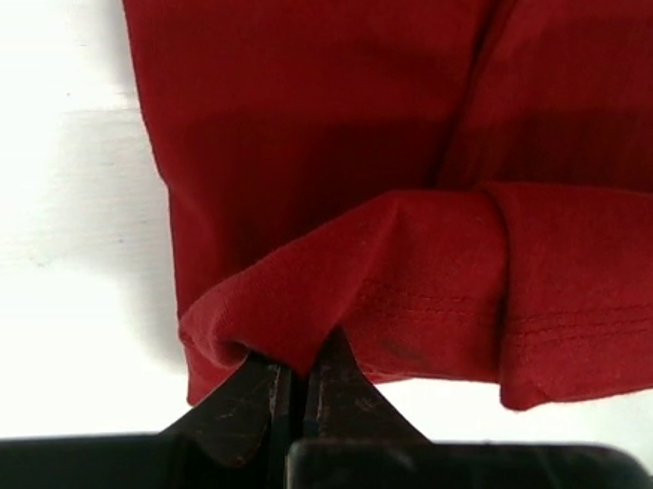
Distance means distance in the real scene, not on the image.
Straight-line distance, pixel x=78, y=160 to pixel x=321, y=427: 13.9 cm.
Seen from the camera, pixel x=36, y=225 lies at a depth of 19.3 cm.
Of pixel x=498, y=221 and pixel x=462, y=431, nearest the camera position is pixel x=498, y=221.
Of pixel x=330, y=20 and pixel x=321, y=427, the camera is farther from pixel x=330, y=20.
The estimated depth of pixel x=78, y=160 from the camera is 18.3 cm.
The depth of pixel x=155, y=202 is 19.9 cm.
